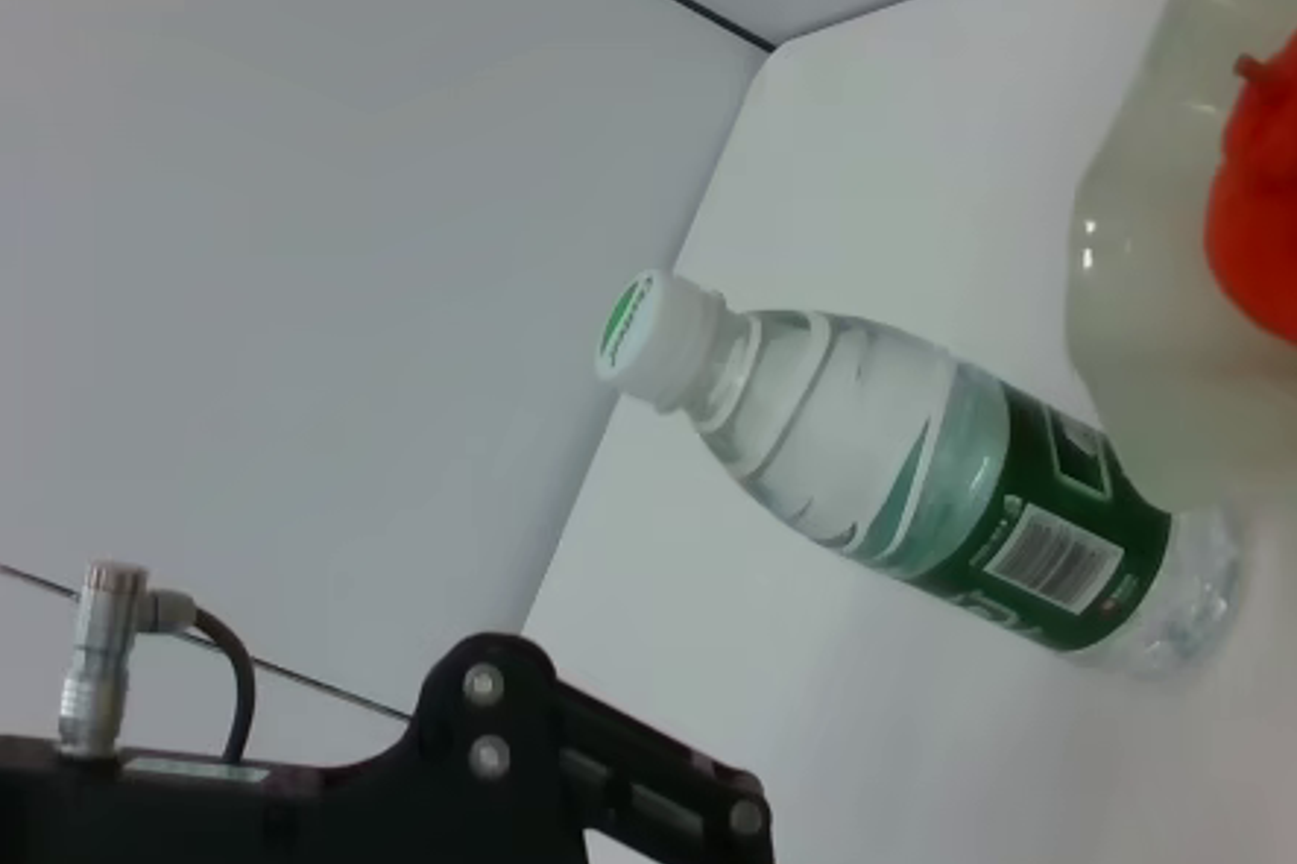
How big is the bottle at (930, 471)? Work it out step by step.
Physical size ≈ 18.3 cm
Endpoints: (612, 313), (1228, 620)
Apparent size = sqrt((1228 - 612)^2 + (620 - 313)^2) = 688 px
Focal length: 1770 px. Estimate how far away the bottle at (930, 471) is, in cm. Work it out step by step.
Distance from the camera = focal length * physical size / apparent size = 1770 * 18.3 / 688 = 47.1 cm
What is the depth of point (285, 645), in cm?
89.0
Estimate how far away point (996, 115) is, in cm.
69.4
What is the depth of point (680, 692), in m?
0.727
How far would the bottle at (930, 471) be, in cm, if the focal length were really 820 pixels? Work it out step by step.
Distance from the camera = focal length * physical size / apparent size = 820 * 18.3 / 688 = 21.8 cm
